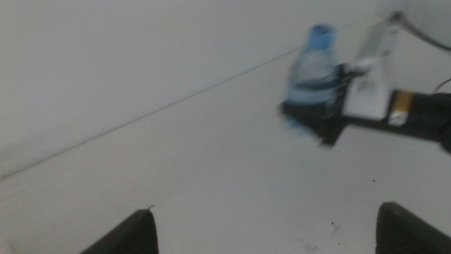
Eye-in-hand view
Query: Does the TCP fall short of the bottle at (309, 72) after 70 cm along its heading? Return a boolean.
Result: false
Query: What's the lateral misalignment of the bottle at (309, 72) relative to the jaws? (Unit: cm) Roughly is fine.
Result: right by 6 cm
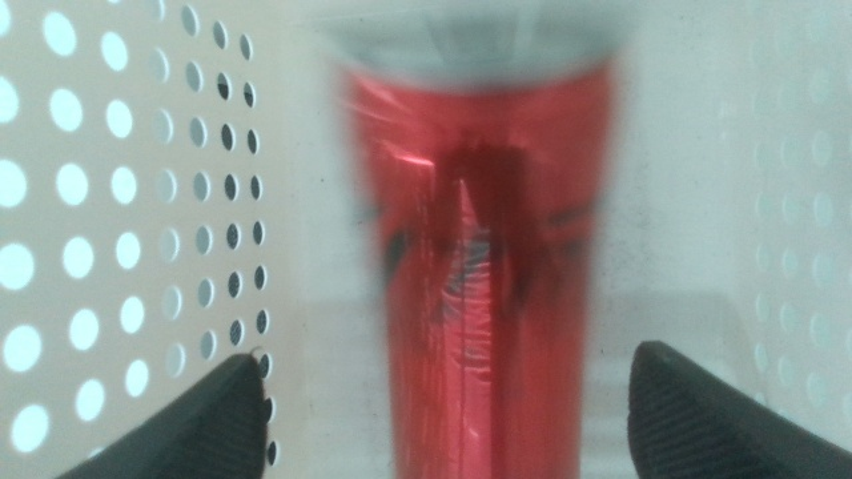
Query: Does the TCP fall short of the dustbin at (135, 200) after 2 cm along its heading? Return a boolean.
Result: true
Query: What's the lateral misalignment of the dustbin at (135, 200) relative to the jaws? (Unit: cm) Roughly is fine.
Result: left by 7 cm
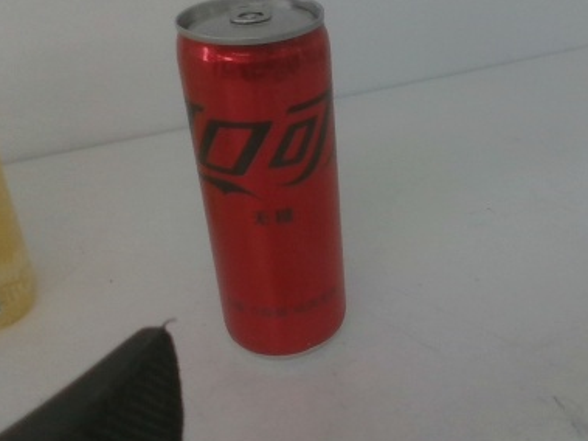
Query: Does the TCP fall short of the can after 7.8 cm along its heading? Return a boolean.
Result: true
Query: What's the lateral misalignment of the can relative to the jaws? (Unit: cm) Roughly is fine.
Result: left by 4 cm
